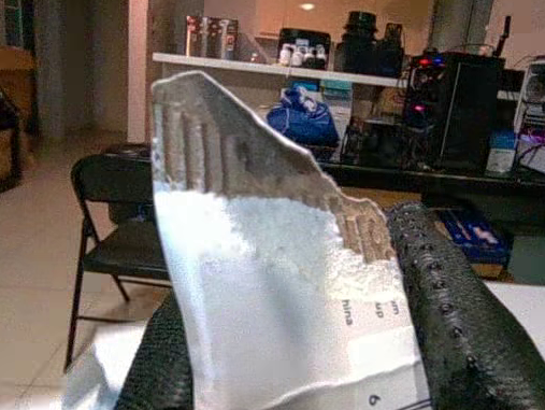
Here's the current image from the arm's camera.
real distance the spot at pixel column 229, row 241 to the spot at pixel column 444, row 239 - 0.041 m
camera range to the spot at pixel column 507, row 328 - 0.063 m
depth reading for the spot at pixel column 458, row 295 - 0.067 m
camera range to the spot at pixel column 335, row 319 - 0.070 m
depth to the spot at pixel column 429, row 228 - 0.084 m
